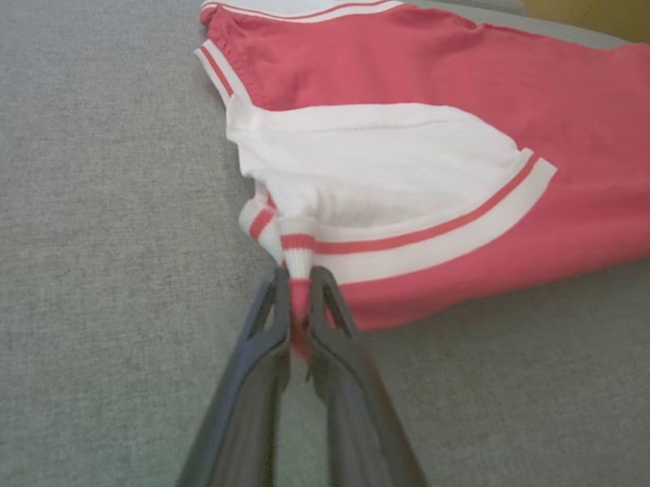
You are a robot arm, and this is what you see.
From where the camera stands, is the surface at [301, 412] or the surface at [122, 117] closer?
The surface at [301, 412].
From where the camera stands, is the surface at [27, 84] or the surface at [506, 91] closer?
The surface at [27, 84].
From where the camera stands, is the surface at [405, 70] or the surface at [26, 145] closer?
The surface at [26, 145].
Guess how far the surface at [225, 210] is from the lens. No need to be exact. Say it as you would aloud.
Sixteen centimetres.
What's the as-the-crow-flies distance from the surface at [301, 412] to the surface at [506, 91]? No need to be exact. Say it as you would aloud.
Twenty-five centimetres.
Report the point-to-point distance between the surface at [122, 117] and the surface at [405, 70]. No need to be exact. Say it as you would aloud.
Seventeen centimetres.
